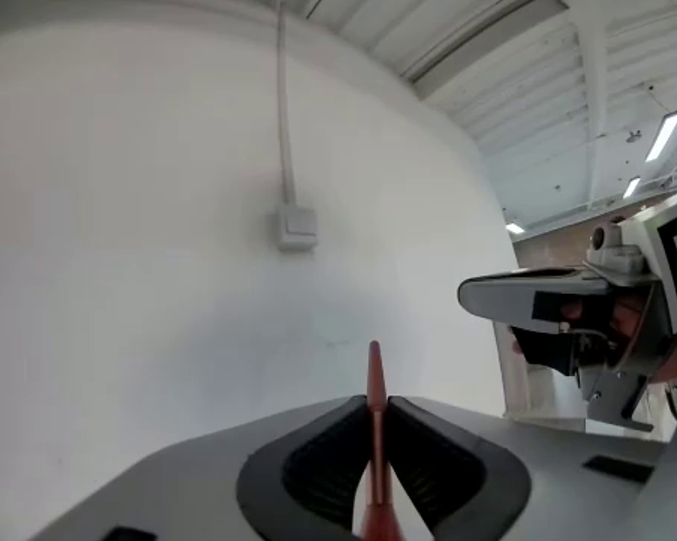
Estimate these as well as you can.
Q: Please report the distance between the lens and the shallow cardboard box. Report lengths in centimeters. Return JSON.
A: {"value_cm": null}
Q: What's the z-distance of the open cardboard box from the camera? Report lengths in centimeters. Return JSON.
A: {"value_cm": null}
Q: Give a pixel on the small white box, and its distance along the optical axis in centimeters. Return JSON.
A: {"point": [298, 228], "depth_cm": 45.9}
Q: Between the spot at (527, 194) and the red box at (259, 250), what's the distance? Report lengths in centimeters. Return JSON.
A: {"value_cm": null}
